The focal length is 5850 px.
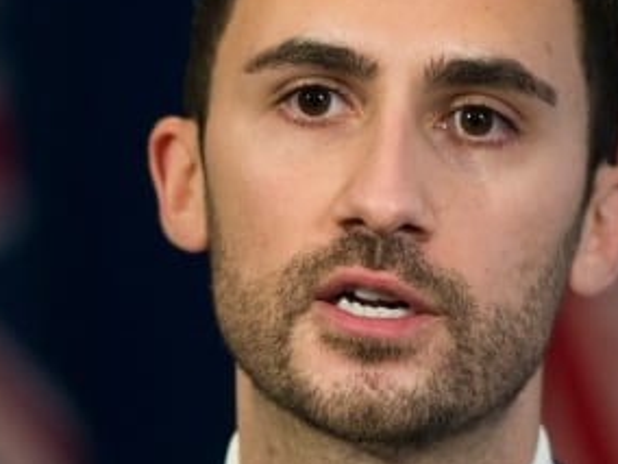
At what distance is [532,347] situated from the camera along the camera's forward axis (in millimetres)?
4830

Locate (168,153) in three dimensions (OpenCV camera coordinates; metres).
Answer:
(-0.13, -0.07, 5.27)

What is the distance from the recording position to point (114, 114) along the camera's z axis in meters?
8.97

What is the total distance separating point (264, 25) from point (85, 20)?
4094 mm

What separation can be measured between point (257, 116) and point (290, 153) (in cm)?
10

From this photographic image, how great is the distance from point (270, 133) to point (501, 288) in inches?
9.6

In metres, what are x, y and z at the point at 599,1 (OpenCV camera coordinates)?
(0.25, -0.20, 5.09)

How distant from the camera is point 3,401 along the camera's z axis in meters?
9.10

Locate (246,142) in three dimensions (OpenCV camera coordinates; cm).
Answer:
(-5, -7, 490)

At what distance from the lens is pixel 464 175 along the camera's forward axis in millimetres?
4760

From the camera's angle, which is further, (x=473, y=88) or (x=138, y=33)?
(x=138, y=33)

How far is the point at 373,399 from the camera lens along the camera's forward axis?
4.67m

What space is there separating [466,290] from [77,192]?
4.40 m

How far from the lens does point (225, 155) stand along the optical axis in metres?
4.95

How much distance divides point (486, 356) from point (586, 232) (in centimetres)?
38

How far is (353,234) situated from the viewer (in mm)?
4669

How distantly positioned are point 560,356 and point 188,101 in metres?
3.62

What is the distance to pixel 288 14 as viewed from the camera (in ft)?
16.0

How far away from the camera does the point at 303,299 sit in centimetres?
473

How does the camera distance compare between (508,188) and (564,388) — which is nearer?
(508,188)

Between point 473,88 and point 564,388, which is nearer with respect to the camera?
point 473,88
